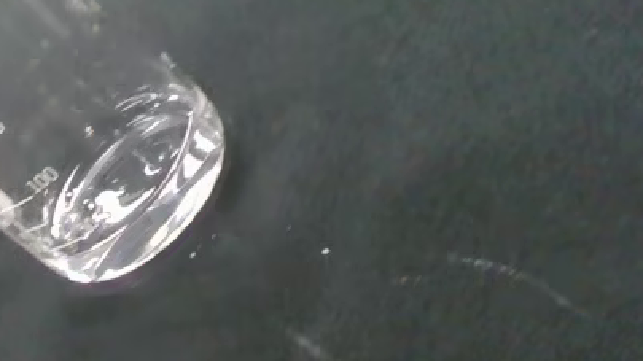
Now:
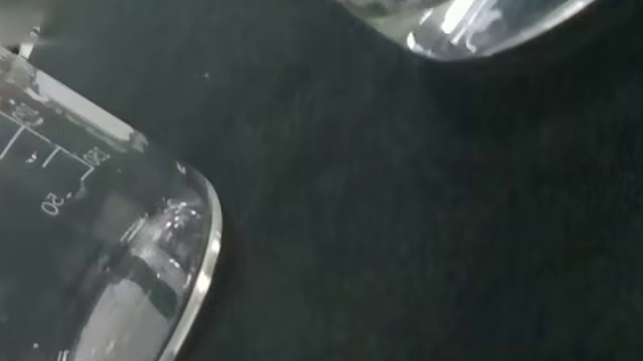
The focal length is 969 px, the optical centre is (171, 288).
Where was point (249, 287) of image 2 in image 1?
out of view
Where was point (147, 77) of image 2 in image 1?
out of view
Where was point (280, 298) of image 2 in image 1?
out of view
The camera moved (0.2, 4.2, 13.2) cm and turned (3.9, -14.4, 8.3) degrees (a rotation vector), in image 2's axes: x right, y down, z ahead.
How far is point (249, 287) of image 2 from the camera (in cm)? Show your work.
In image 1: out of view, so can't triangulate
Estimated depth ≈ 15.9 cm
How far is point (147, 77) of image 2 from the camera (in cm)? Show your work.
In image 1: out of view, so can't triangulate
Estimated depth ≈ 29.4 cm
